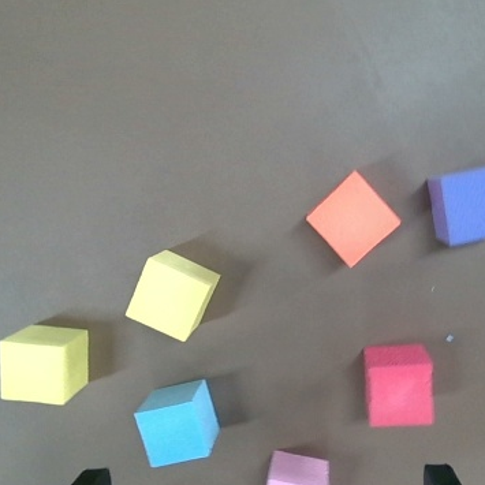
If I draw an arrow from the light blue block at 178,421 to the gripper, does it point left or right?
right

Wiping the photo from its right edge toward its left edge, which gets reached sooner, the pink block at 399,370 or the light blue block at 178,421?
the pink block

